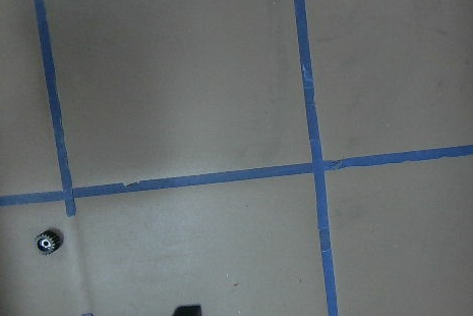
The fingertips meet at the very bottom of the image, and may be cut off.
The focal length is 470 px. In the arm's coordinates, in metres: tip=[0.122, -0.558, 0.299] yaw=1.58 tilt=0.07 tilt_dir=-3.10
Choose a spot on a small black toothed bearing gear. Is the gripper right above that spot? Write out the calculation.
Small black toothed bearing gear: pixel (49, 240)
Spot straight below the gripper: (322, 189)
Gap right in the image: about -0.266 m
Gap up in the image: about -0.044 m
Image right, in the arm's axes = (cos(yaw), sin(yaw)) = (cos(1.58), sin(1.58)) = (-0.009, 1.000)
Image up, in the arm's axes = (-sin(yaw), cos(yaw)) = (-1.000, -0.009)
Move = gap right * image right + gap up * image up = -0.266 * (-0.009, 1.000) + (-0.044) * (-1.000, -0.009) = (0.046, -0.266) m
New position = tip + move = (0.122, -0.558) + (0.046, -0.266) = (0.168, -0.824) m
Distance to move = sqrt(0.046^2 + (-0.266)^2) = 0.270 m
Lined up (within 0.02 m)? 0.270 >= 0.02, so no
